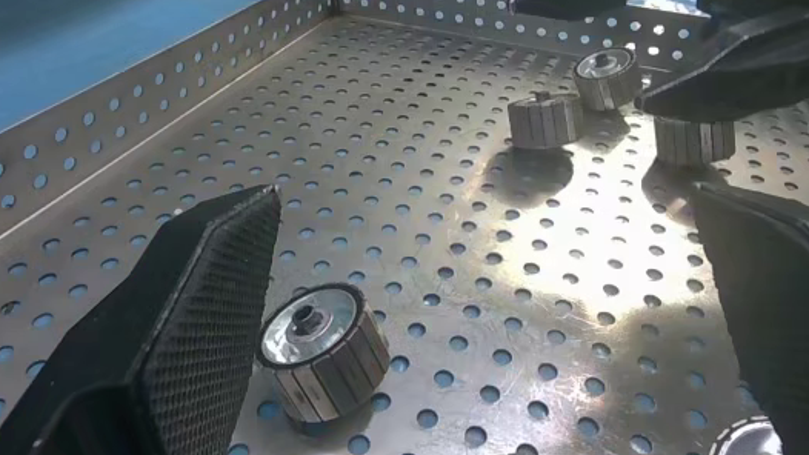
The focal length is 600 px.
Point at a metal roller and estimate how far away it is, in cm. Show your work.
Position in the image: (322, 345)
Endpoints: (295, 296), (351, 409)
Size in pixels = sqrt((351 - 295)**2 + (409 - 296)**2) = 126 px
Physical size ~ 3.7 cm
Distance from the camera = focal length * physical size / size in pixels = 600 * 3.7 / 126 = 17.6 cm
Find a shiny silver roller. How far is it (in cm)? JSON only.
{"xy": [685, 145], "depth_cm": 28.2}
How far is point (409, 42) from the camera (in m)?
0.416
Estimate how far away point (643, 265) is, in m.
0.232
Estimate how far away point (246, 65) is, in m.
0.364
